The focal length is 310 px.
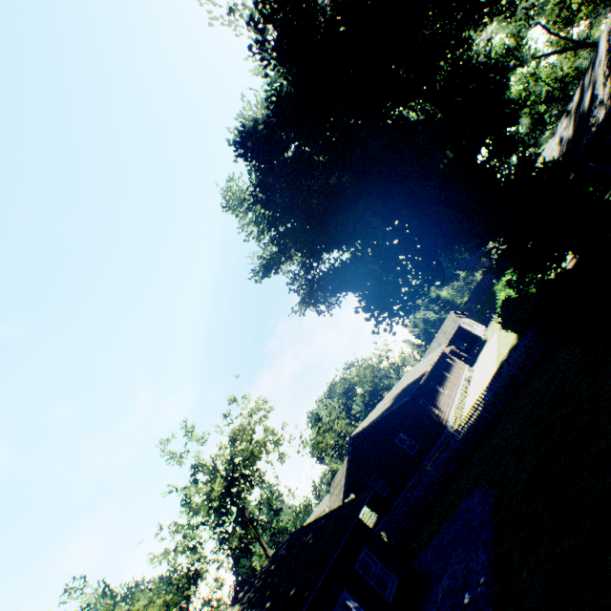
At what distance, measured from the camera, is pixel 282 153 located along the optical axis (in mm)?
22906

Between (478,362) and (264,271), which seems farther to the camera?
(478,362)

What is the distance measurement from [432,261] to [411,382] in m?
11.7

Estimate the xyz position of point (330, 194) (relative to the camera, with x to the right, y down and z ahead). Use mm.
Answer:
(1823, -8015, 22016)

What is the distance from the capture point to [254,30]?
55.5ft

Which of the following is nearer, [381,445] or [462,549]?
[462,549]

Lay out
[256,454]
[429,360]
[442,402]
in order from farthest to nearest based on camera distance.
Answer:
[429,360]
[256,454]
[442,402]

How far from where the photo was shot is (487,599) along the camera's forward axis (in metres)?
7.86

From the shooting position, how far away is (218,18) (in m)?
17.5

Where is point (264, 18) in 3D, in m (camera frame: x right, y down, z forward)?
(-1.81, -12.82, 13.66)

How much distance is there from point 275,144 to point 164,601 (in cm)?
5375

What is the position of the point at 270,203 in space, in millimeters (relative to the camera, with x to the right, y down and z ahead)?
(-2680, -7821, 23500)

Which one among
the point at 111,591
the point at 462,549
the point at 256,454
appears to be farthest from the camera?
the point at 111,591

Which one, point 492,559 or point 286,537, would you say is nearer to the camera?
point 492,559

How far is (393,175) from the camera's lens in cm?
2411

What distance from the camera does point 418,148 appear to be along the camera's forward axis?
20.6m

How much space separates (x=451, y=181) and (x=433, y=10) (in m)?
9.96

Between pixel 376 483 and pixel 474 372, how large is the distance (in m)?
18.1

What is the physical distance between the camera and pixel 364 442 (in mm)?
26625

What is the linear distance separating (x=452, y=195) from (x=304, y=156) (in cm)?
1172

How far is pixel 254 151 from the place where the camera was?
2347 centimetres

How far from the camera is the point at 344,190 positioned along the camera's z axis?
2239 cm

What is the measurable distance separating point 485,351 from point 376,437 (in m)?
22.8
